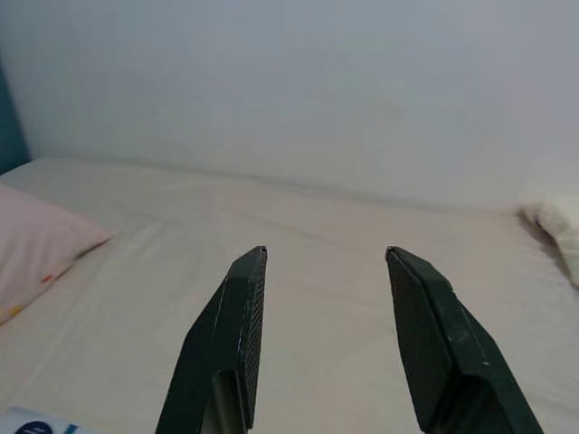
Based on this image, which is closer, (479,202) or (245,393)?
(245,393)

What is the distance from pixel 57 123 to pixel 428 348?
1029mm

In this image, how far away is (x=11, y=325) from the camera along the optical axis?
0.509 m

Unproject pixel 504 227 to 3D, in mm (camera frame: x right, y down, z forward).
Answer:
(484, 34, 832)

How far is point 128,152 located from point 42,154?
23.0cm

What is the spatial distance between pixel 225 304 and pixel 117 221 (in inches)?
28.74

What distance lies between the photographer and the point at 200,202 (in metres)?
0.801

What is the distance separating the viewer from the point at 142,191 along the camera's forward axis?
32.06 inches

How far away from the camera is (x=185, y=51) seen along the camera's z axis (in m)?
0.796

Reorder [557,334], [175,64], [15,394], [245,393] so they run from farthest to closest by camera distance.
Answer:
1. [175,64]
2. [557,334]
3. [15,394]
4. [245,393]

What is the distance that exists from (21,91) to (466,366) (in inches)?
42.46

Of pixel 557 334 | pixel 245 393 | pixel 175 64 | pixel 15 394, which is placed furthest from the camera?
pixel 175 64

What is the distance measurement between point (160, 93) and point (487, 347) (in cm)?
88.3

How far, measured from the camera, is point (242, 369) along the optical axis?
0.070m

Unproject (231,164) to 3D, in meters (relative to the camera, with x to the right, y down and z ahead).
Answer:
(-0.145, -0.117, 0.891)

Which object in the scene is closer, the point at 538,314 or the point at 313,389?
the point at 313,389

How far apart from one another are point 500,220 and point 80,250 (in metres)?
0.884

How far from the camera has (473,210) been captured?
0.886 m

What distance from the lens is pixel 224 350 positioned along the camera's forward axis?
0.070m

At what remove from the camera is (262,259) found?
0.100 metres

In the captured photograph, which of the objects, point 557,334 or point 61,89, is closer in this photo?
point 557,334

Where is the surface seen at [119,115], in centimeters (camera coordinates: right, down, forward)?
(-40.3, -22.9, 86.1)

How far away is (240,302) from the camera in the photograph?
0.080 metres
